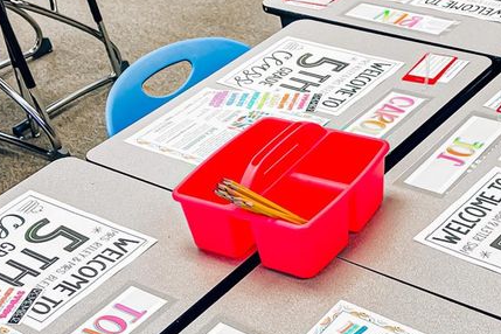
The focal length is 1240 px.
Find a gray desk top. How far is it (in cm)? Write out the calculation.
Location: (280, 74)
Endpoints: (88, 154), (484, 60)
Size in the image = √((484 - 88)² + (154 - 60)²) = 407 px
Actual size ≈ 58.7 cm
Depth = focal length × actual size / size in the image = 1240 × 58.7 / 407 = 178.8 cm
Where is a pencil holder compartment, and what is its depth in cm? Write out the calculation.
Location: (292, 185)
Endpoints: (185, 215), (383, 173)
Size in the image = √((383 - 185)² + (215 - 173)²) = 202 px
Actual size ≈ 24.5 cm
Depth = focal length × actual size / size in the image = 1240 × 24.5 / 202 = 150.4 cm
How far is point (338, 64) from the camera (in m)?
1.872
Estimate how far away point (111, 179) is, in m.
1.655
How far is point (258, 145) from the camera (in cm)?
156.5
